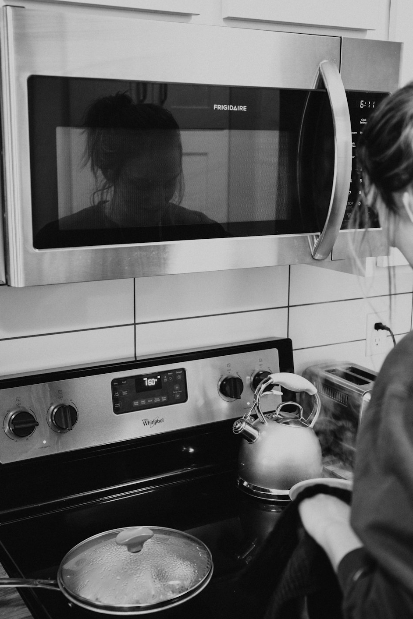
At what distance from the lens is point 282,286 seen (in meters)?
1.50

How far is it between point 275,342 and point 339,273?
0.92 feet

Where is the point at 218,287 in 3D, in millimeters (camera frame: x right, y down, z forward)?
(27, -50, 1418)

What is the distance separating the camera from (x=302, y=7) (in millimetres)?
1084

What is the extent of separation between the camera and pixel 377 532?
539 mm

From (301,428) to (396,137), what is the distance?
72 cm

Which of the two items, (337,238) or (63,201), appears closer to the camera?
(63,201)

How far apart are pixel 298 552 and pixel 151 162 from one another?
573 mm

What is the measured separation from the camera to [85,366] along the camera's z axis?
127 centimetres

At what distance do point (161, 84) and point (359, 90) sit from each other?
1.20 ft

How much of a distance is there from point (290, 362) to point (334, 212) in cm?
53

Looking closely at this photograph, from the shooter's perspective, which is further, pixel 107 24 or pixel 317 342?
pixel 317 342

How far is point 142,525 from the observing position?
118cm

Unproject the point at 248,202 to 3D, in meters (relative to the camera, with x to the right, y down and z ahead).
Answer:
(0.07, -0.17, 1.01)

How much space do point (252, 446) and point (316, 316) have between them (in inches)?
18.0

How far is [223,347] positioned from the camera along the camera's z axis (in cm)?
140

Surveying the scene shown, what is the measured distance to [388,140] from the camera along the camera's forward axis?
68 centimetres

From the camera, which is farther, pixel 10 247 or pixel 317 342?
pixel 317 342

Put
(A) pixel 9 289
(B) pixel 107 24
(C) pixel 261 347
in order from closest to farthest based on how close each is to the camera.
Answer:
(B) pixel 107 24
(A) pixel 9 289
(C) pixel 261 347

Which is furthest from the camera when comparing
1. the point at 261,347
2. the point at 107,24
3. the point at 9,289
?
the point at 261,347

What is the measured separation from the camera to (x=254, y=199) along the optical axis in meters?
1.02

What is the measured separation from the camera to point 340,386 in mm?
1451

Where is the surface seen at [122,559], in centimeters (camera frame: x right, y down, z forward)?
(-13, 39, 97)
